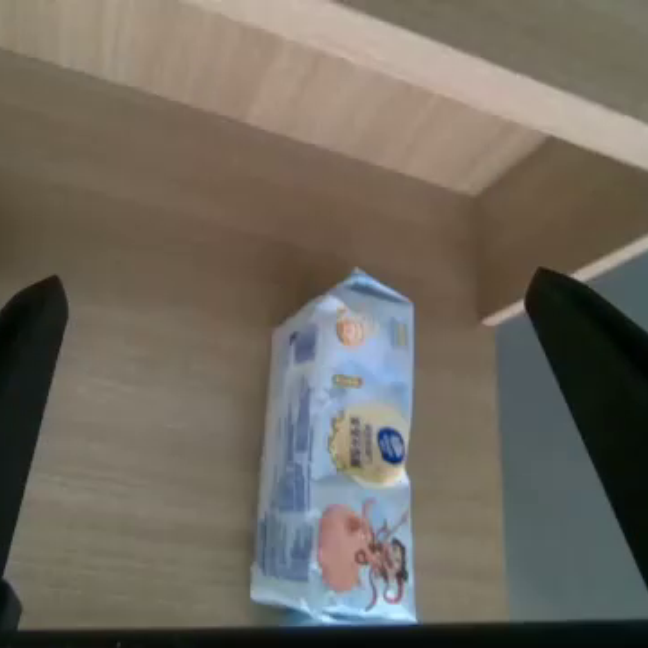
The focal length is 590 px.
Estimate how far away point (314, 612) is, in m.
0.336
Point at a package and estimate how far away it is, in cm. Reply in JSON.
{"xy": [332, 569], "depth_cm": 33.9}
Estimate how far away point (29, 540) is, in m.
0.382
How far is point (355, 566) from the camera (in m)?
0.343
